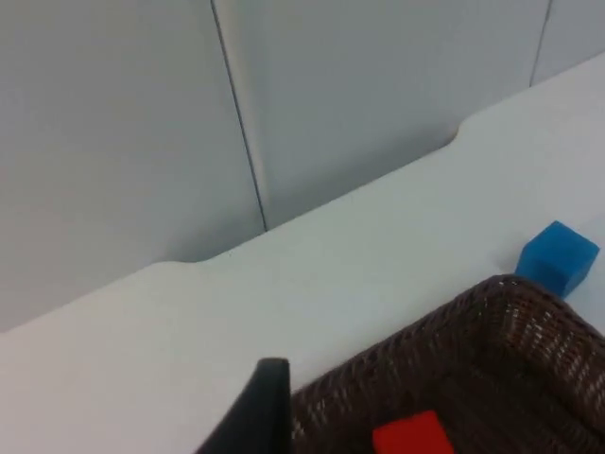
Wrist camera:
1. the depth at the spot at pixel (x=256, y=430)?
Approx. 0.10 meters.
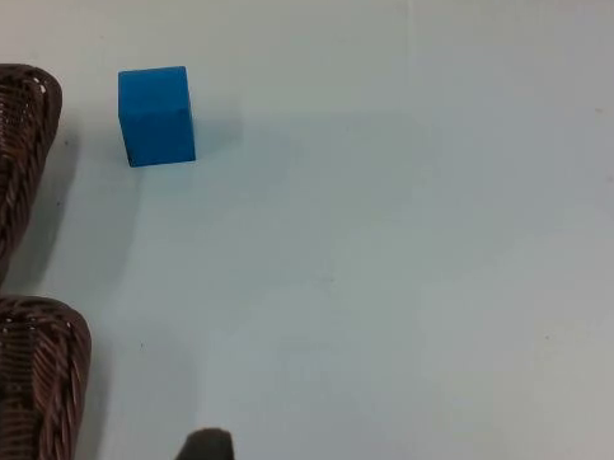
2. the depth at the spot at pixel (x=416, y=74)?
Approx. 0.65 meters.
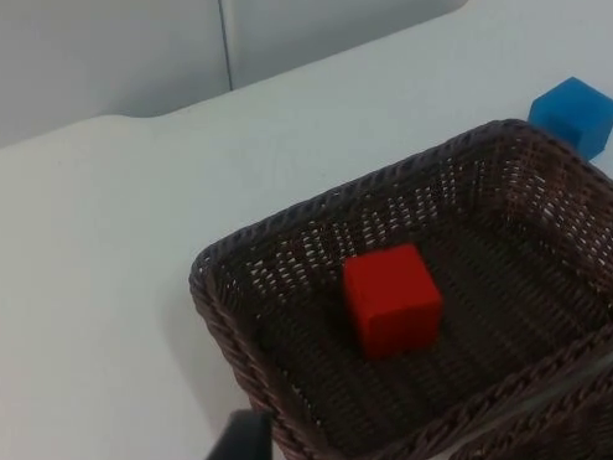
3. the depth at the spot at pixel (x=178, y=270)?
Approx. 0.58 meters.
